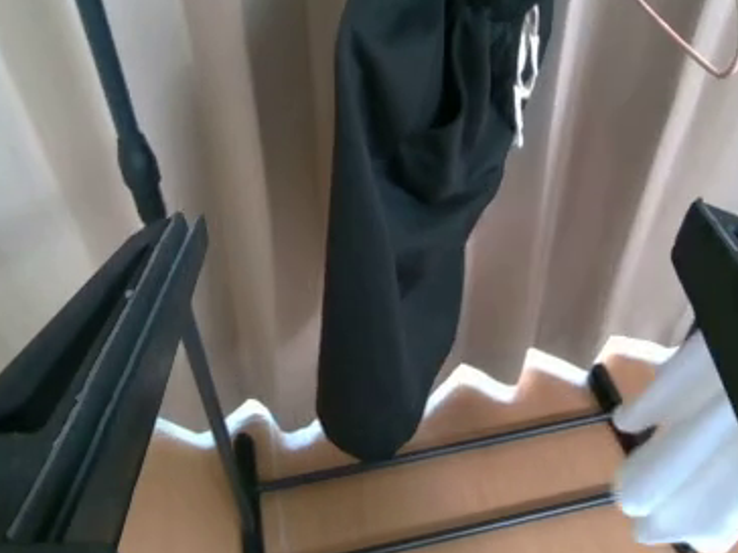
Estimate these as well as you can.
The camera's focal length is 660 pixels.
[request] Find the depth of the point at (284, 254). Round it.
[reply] Its depth is about 1.03 m.
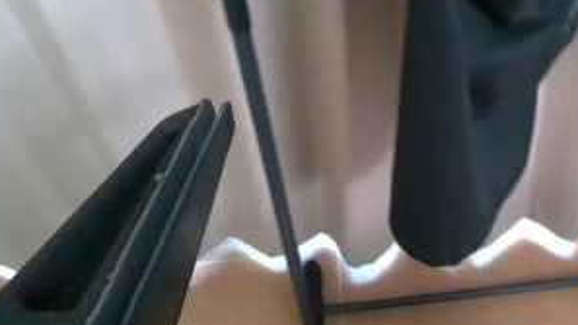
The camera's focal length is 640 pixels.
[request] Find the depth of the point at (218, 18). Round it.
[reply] Its depth is about 0.97 m.
